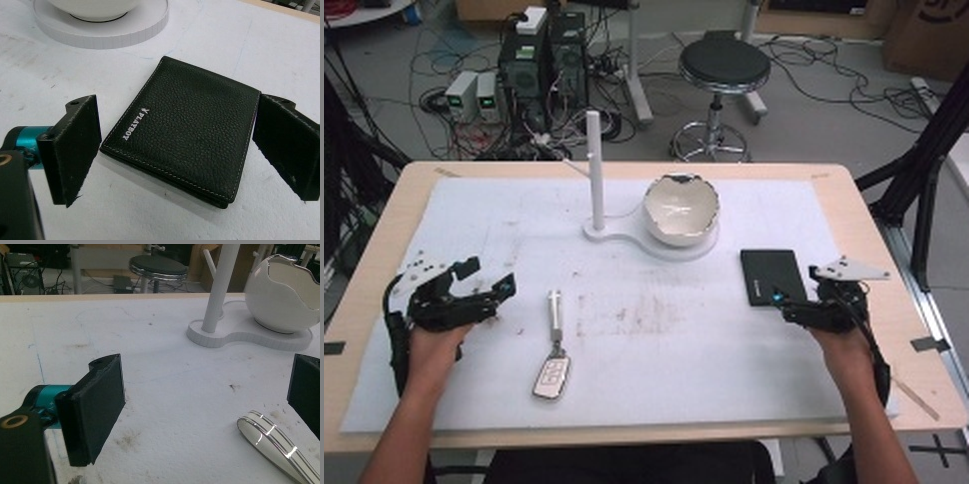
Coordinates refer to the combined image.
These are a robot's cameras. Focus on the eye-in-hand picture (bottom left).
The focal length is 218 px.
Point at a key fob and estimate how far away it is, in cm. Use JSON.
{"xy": [275, 447], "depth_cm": 16.5}
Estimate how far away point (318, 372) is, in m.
0.085
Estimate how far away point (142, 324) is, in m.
0.318
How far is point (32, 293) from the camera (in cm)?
135.9
